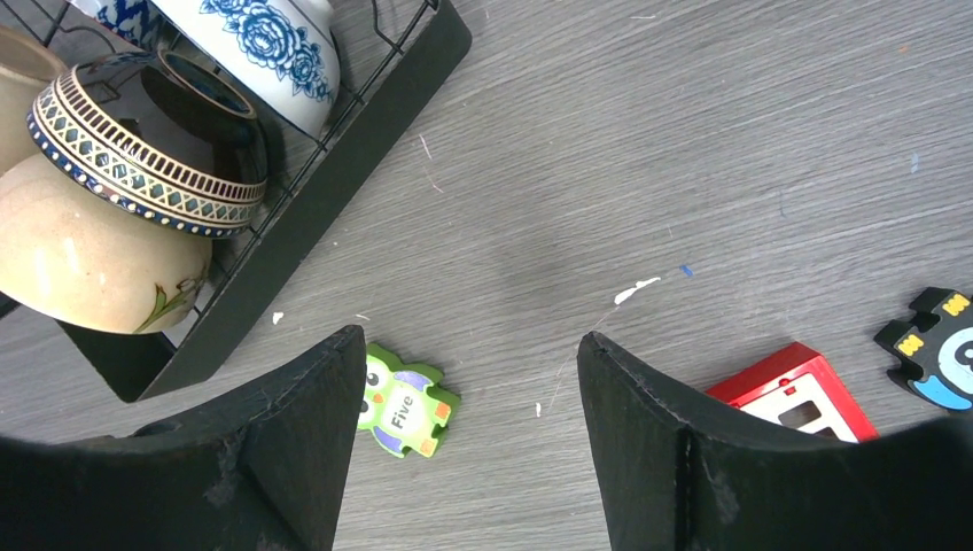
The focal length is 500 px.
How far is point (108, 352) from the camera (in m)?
0.32
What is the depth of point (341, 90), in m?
0.31
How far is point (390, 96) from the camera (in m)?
0.25
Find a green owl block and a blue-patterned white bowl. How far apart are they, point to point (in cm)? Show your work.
Green owl block: pixel (406, 406), depth ≈ 29.5 cm
Blue-patterned white bowl: pixel (137, 25), depth ≈ 29.8 cm
Offset in the image plane ≈ 28.3 cm
Depth offset = 29.8 − 29.5 = 0.3 cm
Total distance = √(offset in the image plane² + depth offset²) = √(28.3² + 0.3²) = 28.3 cm
